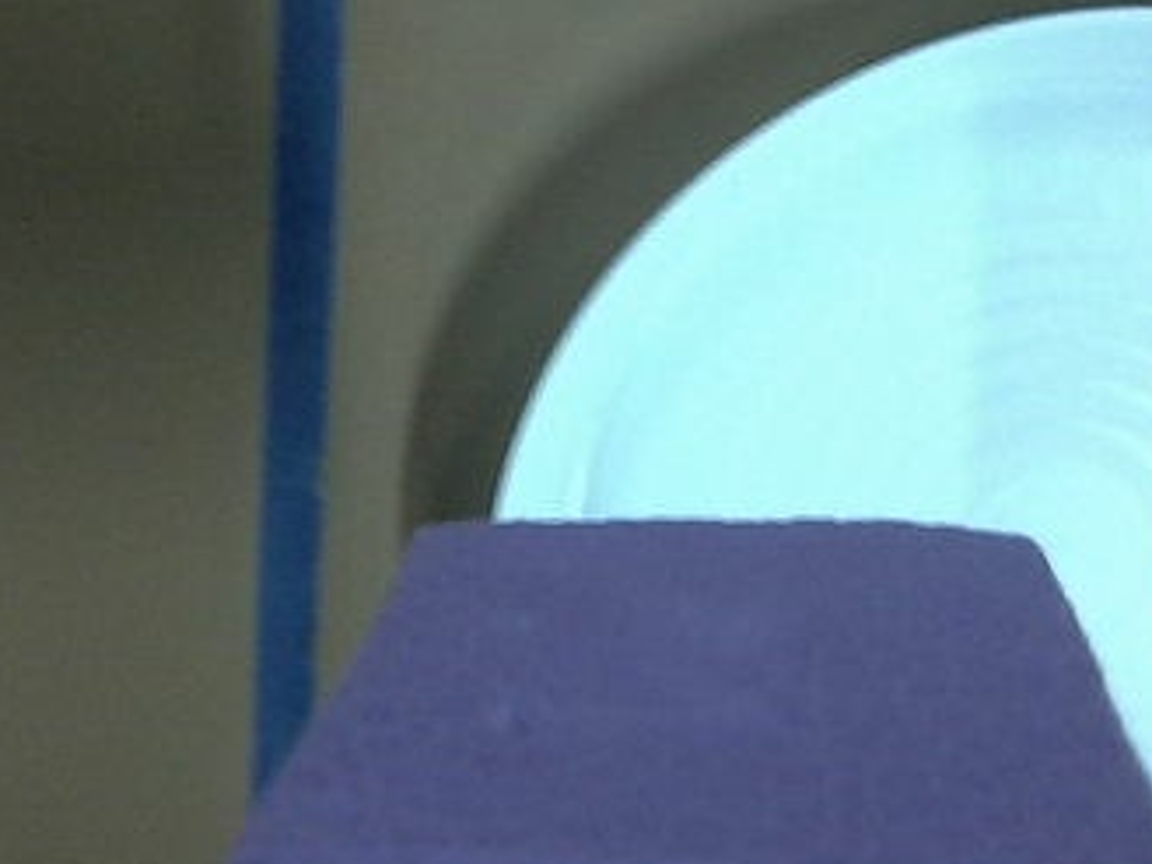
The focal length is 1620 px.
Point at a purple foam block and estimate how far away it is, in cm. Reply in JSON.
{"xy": [716, 792], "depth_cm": 11.1}
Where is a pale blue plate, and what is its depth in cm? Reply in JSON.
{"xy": [1094, 449], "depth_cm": 26.7}
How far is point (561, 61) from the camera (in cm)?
24.9
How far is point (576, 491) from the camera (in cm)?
26.1
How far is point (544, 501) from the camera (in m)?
0.258
